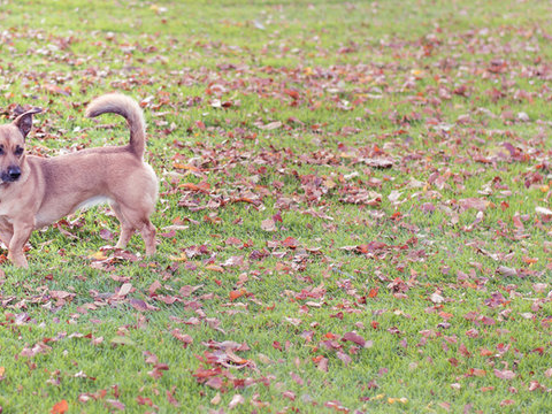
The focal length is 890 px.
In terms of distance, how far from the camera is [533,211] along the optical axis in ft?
27.7

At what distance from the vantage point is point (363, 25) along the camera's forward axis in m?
16.6

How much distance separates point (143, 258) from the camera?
7260 mm

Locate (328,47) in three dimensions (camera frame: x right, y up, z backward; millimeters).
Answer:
(884, 2683, -14951)

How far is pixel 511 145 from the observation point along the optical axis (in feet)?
33.4

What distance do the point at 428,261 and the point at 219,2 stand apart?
12154mm

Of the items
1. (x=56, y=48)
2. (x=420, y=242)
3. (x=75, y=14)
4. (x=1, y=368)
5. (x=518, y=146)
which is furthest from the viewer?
(x=75, y=14)

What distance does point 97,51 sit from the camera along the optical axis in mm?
13753

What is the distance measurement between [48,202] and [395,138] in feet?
16.3

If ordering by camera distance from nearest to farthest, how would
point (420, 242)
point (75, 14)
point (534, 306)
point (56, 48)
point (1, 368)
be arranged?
1. point (1, 368)
2. point (534, 306)
3. point (420, 242)
4. point (56, 48)
5. point (75, 14)

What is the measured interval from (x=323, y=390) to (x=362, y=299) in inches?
53.8

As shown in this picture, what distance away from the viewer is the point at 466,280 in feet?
22.9

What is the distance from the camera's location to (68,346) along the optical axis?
5.78 m

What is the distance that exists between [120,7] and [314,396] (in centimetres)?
1320

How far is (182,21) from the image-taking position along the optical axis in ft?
53.4

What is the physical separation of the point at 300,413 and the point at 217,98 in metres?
6.94

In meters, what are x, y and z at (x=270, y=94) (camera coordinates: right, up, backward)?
(-0.07, 1.49, -11.80)

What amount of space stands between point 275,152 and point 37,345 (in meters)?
4.59

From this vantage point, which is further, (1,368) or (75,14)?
(75,14)

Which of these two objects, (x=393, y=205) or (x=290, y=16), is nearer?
(x=393, y=205)

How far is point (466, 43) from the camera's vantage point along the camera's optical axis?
15.3 meters

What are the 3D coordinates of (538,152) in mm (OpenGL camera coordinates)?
(3044, 633, -10156)

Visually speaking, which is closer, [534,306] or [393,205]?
[534,306]
